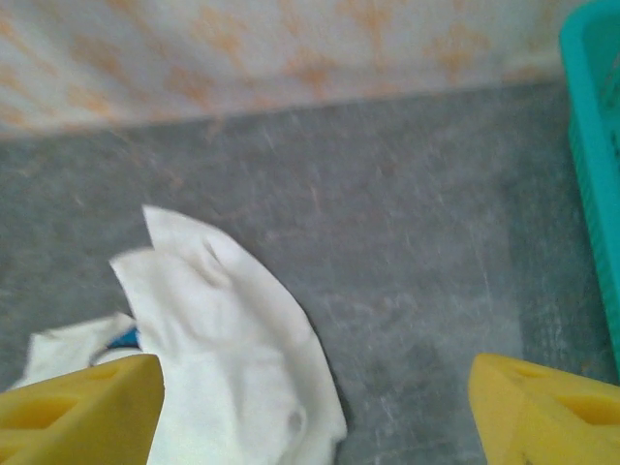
Q1. Would the horizontal pixel coordinate of the centre be larger than that of the teal basket at (591, 33)?
A1. No.

Q2. Swinging the camera left or right: which one points it more at the teal basket at (591, 33)?
A2. Right.

